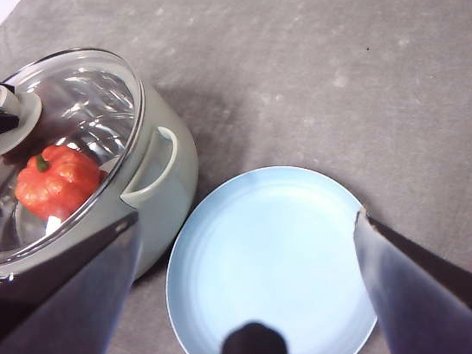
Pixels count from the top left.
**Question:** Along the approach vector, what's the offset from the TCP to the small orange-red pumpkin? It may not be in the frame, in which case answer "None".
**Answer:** 221 mm

